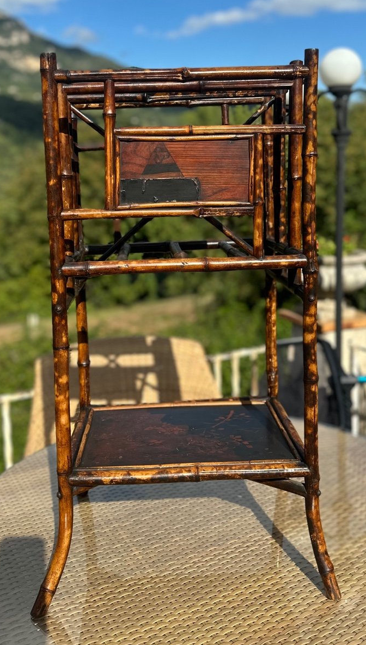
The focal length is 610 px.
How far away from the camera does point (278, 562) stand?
1.42 m

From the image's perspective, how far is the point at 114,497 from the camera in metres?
1.78

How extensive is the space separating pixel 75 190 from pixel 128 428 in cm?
60

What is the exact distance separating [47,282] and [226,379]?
9.92 m

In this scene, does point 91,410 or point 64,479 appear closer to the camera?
point 64,479

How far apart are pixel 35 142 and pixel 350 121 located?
12.6 metres

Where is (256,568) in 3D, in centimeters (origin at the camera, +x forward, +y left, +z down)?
(139, -17, 56)

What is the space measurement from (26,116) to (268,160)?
79.9 feet

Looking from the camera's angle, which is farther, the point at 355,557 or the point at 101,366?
the point at 101,366

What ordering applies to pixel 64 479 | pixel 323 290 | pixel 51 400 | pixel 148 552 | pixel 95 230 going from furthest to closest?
pixel 95 230 > pixel 323 290 > pixel 51 400 > pixel 148 552 > pixel 64 479

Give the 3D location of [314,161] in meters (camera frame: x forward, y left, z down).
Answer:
(1.19, -0.26, -0.31)

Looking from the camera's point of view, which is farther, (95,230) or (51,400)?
(95,230)

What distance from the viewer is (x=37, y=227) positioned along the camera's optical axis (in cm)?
1685

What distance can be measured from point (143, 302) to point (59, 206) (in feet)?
52.8

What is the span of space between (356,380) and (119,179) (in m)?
1.87

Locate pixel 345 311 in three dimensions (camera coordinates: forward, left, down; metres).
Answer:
(4.50, -1.19, -0.08)

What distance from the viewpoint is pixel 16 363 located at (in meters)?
10.5

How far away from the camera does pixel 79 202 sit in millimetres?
1606

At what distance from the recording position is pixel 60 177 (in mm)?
1171

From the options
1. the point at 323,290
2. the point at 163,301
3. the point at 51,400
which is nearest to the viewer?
the point at 51,400

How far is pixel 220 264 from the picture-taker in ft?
3.83

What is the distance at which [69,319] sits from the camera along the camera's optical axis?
12099 millimetres

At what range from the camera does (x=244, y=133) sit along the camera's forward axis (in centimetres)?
114
